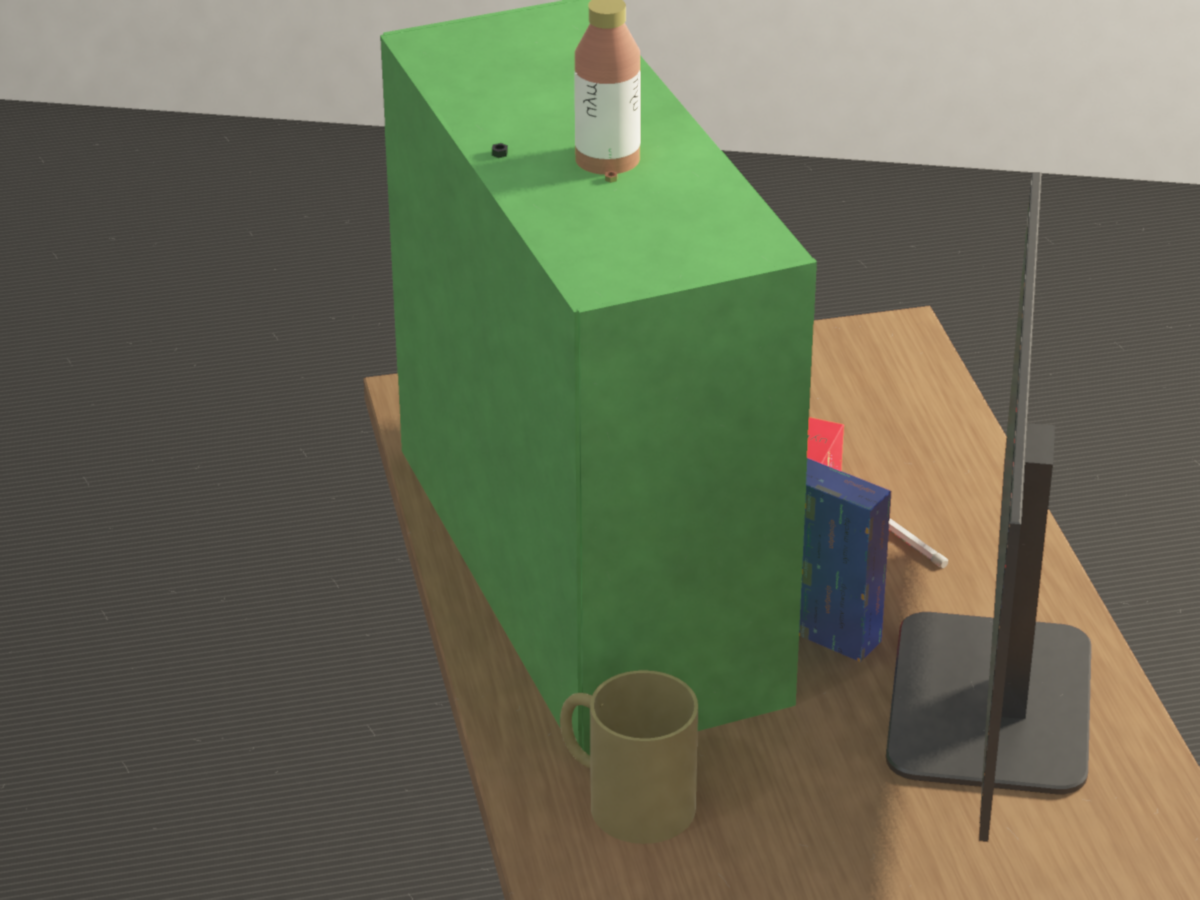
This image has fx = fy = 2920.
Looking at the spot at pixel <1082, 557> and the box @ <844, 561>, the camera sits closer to the box @ <844, 561>.
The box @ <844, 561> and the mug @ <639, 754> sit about 0.30 metres from each other.
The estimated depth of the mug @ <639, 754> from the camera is 2.34 metres.
